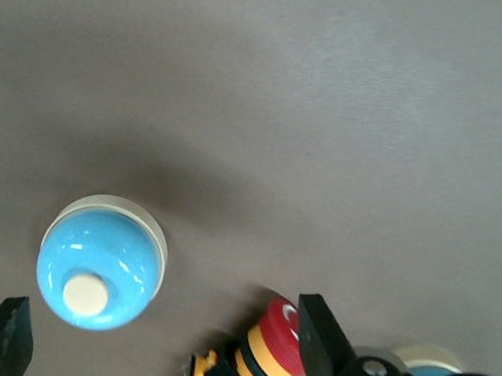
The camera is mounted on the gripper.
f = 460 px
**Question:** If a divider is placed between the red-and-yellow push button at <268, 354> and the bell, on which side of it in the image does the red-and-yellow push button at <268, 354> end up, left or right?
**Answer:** right

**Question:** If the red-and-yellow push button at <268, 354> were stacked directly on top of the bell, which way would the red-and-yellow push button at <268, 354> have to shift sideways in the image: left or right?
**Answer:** left

